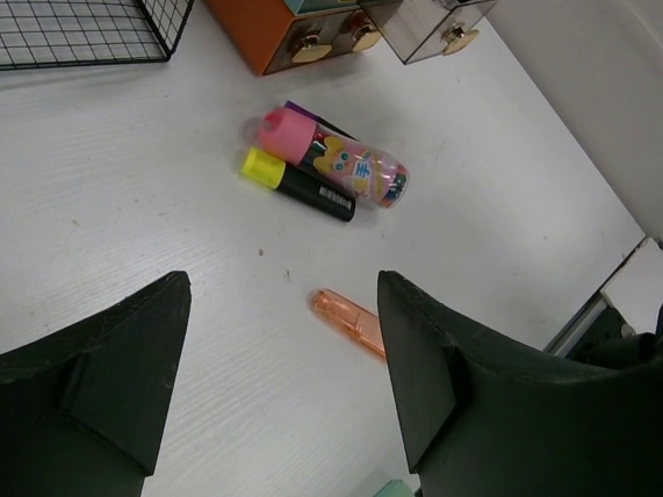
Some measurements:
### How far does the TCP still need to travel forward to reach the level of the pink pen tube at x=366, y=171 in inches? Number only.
7.8

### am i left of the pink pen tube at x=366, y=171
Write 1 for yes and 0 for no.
1

